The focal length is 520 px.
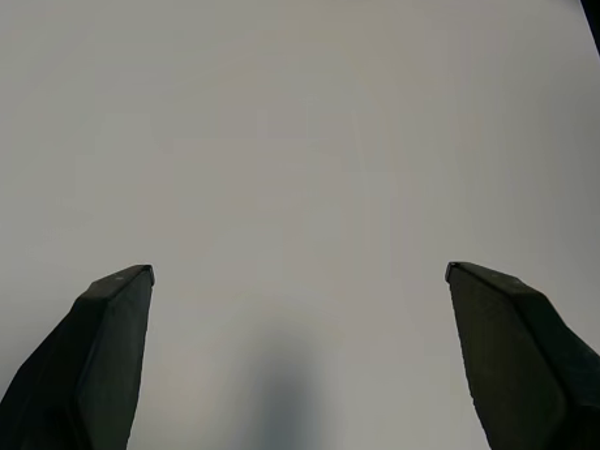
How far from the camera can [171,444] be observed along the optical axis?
163 mm

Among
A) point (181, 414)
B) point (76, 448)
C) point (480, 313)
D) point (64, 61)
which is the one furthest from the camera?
point (64, 61)

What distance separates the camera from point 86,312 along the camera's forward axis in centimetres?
9.1

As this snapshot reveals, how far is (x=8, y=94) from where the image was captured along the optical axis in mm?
228

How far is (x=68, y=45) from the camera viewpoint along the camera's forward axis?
0.257 m

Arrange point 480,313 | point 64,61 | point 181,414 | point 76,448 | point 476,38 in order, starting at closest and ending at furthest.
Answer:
point 76,448, point 480,313, point 181,414, point 64,61, point 476,38

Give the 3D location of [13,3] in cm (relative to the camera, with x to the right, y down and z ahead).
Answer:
(-14.8, -11.5, 26.3)

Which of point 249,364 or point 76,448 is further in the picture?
point 249,364

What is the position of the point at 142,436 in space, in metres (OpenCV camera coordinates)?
(-0.052, 0.070, 0.162)

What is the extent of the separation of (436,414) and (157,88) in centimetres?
19.7

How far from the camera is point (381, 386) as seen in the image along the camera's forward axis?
7.69 inches

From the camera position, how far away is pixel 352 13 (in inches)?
13.49

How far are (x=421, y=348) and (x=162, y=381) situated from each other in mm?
104

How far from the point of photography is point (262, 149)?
25.3 centimetres

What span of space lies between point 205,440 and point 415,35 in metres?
0.287

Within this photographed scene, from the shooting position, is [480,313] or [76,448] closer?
[76,448]

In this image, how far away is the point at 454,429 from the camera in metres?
0.192

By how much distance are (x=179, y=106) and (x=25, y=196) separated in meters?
0.087

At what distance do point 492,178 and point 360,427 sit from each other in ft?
0.539

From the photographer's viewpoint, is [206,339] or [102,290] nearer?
[102,290]

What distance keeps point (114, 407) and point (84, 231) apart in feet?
0.410

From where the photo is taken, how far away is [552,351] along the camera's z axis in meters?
0.082

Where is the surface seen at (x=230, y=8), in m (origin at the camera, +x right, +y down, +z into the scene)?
(-0.042, -0.127, 0.309)
